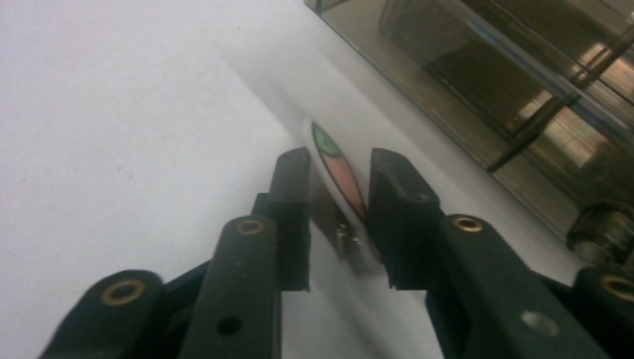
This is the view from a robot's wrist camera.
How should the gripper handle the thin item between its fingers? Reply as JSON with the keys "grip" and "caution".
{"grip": "close the fingers gently on its two flat faces", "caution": "avoid squeezing hard, since it is thin and could bend or slip"}
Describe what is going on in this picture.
A black two-fingered gripper reaches down over a white surface, with a thin, colourfully patterned item between its fingers. A clear, see-through container with dividing walls sits at the upper right.
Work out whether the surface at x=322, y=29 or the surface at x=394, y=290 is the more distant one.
surface at x=322, y=29
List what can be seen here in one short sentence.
A black gripper, a thin white-edged item with green and pink on it, a clear container and a white surface are in view.
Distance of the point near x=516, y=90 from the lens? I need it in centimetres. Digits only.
14.3
